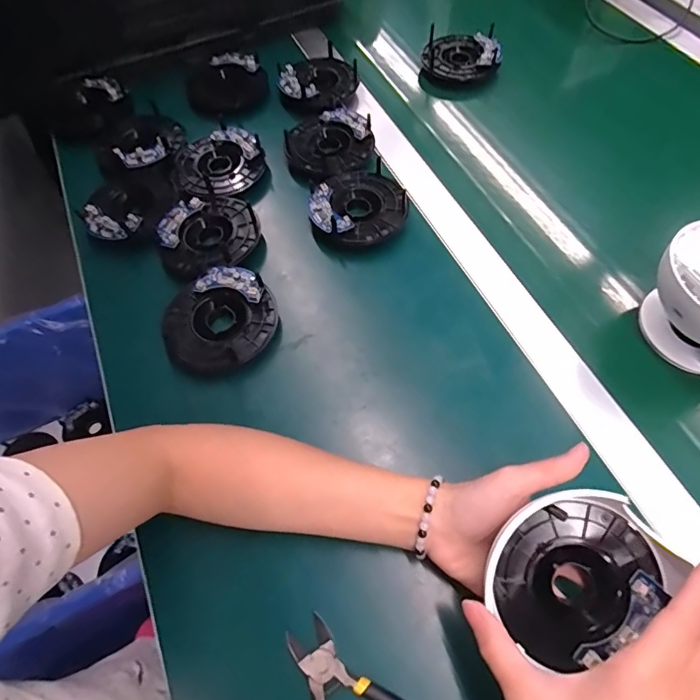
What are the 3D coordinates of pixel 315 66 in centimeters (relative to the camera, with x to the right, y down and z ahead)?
(-4.5, -36.6, 60.4)

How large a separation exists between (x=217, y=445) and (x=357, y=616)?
150 millimetres

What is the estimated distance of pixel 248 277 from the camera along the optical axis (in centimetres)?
43.4

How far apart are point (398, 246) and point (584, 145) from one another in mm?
613

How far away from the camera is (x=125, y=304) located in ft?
1.496

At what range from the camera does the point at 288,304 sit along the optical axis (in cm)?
44.2

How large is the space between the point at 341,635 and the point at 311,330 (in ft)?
0.792

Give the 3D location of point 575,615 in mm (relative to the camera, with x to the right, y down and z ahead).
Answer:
(137, 161, 284)

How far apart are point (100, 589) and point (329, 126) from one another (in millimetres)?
568

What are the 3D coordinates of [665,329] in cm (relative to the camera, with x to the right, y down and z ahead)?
(27.6, -1.8, 41.0)

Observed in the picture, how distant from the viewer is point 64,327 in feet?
2.262

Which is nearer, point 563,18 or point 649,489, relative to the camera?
point 649,489

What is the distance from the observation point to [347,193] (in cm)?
49.2

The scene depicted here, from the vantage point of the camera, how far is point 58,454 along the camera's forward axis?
0.887ft

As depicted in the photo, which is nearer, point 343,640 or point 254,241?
point 343,640

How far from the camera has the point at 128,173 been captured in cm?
52.0

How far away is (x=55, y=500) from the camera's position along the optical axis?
8.95 inches

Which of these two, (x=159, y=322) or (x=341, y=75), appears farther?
(x=341, y=75)

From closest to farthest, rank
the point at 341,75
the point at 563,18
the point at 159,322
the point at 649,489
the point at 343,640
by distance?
the point at 343,640 → the point at 649,489 → the point at 159,322 → the point at 341,75 → the point at 563,18

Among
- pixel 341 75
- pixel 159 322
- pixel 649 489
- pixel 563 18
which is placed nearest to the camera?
pixel 649 489

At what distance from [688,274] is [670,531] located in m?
0.195

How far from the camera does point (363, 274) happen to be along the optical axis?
0.462 m

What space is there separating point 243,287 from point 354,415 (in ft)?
0.518
